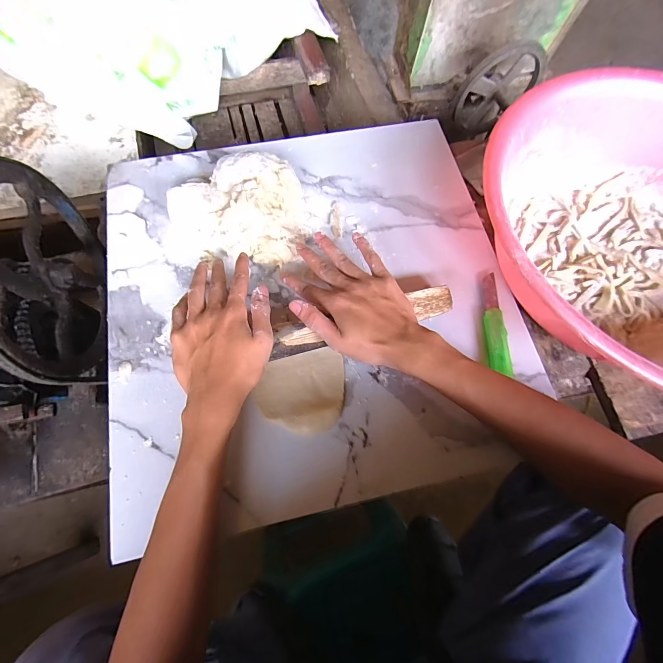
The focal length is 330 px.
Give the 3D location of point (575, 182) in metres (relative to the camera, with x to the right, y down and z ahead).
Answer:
(0.361, -0.222, 0.485)

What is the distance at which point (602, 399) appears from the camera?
403 millimetres

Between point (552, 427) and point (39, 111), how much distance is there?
3.760ft

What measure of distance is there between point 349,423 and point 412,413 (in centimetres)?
7.1

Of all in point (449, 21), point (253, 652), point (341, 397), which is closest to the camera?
point (341, 397)

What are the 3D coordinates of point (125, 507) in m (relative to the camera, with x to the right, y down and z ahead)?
(-0.206, 0.176, 0.327)

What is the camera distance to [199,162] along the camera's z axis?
1.535ft

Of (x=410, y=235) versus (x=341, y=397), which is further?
(x=410, y=235)

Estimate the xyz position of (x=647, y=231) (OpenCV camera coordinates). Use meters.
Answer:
(0.452, -0.143, 0.466)

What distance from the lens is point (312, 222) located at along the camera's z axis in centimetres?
43.8

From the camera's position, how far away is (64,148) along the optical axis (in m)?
0.73

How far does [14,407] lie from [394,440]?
0.41 metres

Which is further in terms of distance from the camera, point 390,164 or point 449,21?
point 449,21

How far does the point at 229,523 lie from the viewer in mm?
323

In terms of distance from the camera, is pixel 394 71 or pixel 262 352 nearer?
pixel 262 352

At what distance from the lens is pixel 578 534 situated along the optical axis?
1.115ft

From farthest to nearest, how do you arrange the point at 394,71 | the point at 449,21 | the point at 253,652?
the point at 394,71, the point at 449,21, the point at 253,652

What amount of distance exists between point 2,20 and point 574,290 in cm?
113.5

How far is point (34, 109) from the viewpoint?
752mm

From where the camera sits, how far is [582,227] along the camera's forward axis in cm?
45.5

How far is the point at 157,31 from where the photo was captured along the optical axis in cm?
68.5

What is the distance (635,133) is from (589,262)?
0.20 m

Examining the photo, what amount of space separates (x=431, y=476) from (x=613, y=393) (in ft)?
0.83
